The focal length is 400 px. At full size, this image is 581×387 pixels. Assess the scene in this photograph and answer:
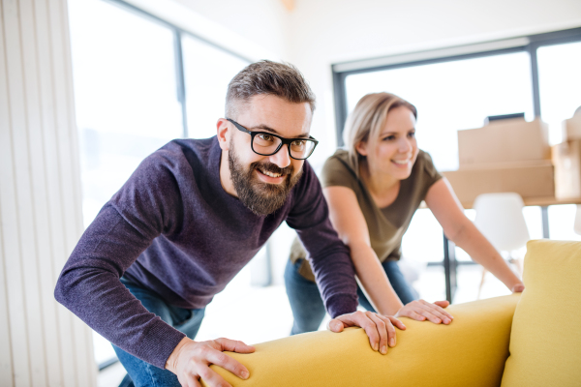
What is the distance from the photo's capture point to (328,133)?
429 centimetres

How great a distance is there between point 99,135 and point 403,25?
3.00 m

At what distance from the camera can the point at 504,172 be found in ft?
8.72

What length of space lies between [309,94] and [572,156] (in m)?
2.32

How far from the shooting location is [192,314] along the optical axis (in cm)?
141

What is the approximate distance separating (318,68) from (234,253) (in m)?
3.40

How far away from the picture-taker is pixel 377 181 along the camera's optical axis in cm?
158

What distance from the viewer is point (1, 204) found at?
1.57 meters

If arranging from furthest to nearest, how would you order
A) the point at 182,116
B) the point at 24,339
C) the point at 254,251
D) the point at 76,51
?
the point at 182,116 → the point at 76,51 → the point at 24,339 → the point at 254,251

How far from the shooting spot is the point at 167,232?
1106 mm

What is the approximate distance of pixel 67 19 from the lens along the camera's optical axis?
1.83 metres

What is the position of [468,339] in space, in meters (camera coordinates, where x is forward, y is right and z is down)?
(0.94, 0.42, 0.35)

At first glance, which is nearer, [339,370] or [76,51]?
[339,370]

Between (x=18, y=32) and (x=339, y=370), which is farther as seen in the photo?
(x=18, y=32)

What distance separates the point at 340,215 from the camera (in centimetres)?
142

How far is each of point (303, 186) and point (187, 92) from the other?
2.23 metres

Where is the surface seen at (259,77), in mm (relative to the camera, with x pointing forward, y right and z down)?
(1029, -79, -301)

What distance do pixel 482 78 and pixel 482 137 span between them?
4.94 ft

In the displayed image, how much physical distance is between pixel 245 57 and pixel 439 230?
8.93 ft

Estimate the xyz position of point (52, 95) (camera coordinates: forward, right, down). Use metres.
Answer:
(1.76, -1.06, -0.44)

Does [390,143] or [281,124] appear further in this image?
[390,143]

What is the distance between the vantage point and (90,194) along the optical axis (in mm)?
2314

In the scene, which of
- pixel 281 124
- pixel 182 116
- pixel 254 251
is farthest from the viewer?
pixel 182 116
